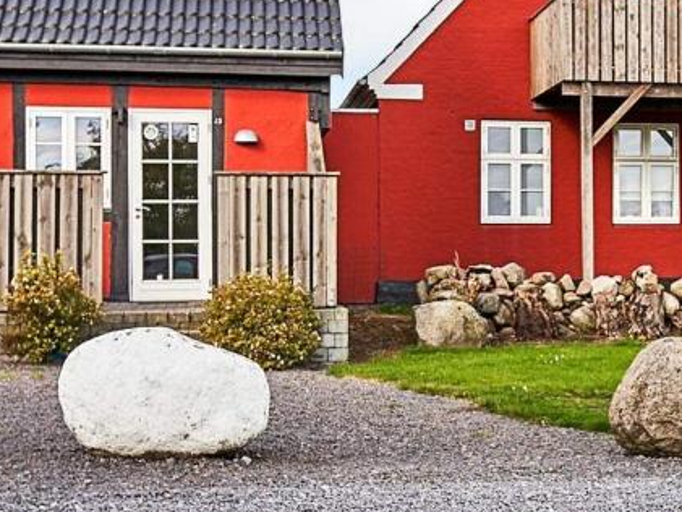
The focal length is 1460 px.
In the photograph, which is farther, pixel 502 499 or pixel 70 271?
pixel 70 271

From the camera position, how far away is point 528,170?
22.6m

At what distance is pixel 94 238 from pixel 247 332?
204 centimetres

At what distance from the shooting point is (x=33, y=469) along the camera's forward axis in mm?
9288

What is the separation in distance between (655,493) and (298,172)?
8893 millimetres

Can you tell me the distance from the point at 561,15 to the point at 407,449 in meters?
11.8

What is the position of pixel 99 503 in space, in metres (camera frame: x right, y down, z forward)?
(-1.31, 1.34, 8.21)

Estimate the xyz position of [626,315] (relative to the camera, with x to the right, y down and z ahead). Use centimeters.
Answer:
(378, 79, 1919)

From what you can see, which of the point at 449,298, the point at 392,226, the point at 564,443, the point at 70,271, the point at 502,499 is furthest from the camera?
the point at 392,226

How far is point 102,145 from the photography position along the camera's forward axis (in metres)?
17.9

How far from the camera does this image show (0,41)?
1748 centimetres

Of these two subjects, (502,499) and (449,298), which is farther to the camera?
(449,298)

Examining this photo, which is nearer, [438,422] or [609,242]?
[438,422]

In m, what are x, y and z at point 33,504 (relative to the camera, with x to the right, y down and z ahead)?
(-1.65, 1.34, 8.17)

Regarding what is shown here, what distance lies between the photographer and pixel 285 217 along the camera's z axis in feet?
52.3

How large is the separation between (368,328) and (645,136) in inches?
240

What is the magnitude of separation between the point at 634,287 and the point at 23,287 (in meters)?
8.19

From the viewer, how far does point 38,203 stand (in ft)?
51.5

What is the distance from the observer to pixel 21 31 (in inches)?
697

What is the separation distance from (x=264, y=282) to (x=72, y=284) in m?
1.95

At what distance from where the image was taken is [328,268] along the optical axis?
1601 cm

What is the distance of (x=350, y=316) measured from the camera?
20635mm

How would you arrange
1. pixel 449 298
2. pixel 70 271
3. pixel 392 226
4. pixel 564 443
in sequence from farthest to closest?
pixel 392 226 → pixel 449 298 → pixel 70 271 → pixel 564 443
